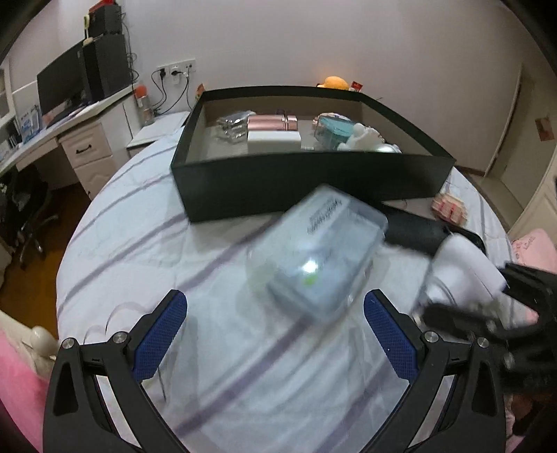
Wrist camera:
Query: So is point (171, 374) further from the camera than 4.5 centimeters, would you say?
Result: yep
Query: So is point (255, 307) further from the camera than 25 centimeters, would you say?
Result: nope
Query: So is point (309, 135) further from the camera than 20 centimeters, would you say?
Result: yep
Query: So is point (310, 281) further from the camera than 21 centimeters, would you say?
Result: nope
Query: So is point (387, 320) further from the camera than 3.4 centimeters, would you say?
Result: yep
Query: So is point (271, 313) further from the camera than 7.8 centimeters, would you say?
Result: yep
